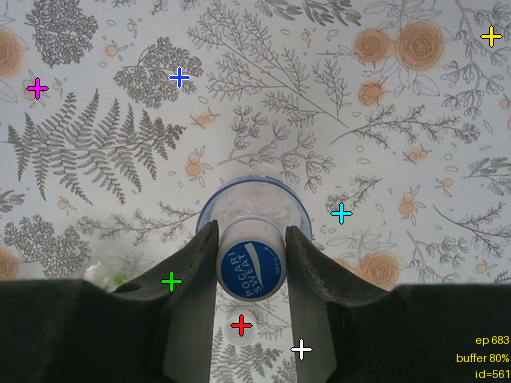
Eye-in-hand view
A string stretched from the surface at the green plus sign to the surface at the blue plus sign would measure 9.0 inches.
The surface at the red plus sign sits 11.8 inches from the camera.
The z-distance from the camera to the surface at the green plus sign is 3.1 inches.
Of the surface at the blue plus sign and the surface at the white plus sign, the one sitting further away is the surface at the blue plus sign.
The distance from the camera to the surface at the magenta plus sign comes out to 10.7 inches.
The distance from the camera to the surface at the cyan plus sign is 11.2 inches.
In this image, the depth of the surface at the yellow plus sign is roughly 10.4 inches.
